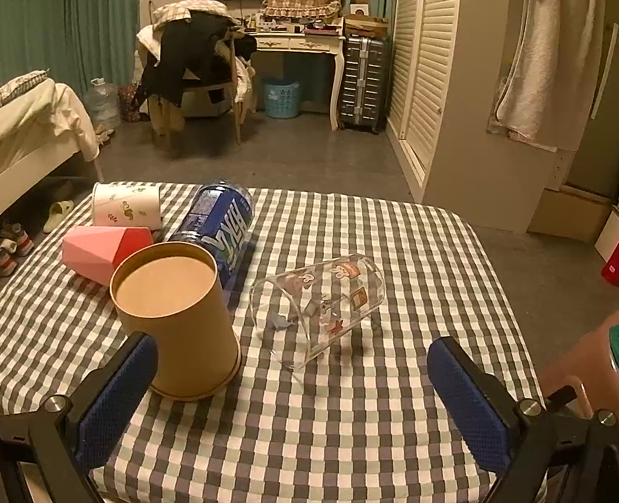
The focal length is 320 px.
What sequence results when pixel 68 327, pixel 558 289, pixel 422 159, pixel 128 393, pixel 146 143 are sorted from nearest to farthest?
pixel 128 393 → pixel 68 327 → pixel 558 289 → pixel 422 159 → pixel 146 143

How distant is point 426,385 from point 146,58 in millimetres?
2028

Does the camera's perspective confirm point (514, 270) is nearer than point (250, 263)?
No

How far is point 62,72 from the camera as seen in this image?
7.395 ft

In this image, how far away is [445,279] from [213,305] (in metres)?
0.25

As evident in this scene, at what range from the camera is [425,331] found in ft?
0.91

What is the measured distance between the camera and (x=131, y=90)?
7.307 feet

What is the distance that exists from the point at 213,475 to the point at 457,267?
321mm

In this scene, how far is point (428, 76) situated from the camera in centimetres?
142.3

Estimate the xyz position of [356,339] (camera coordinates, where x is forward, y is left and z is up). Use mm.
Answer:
(269, -41, -75)

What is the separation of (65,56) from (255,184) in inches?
115.97

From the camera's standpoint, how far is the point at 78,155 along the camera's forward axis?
1.33 m

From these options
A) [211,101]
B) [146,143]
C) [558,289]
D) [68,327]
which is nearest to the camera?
[68,327]

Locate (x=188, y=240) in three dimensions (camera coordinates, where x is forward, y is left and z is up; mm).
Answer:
(255, 100, 9)

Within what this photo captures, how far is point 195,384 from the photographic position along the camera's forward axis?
0.659 ft

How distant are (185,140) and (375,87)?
135.3 cm

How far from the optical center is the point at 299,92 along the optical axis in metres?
2.33

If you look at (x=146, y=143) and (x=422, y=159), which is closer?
(x=422, y=159)

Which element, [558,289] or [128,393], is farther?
[558,289]

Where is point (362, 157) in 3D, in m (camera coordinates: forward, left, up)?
(1.887, -0.322, 0.568)

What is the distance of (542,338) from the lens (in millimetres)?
898

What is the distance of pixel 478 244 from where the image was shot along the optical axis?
1.274 ft

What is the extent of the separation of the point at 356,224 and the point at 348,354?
7.51 inches
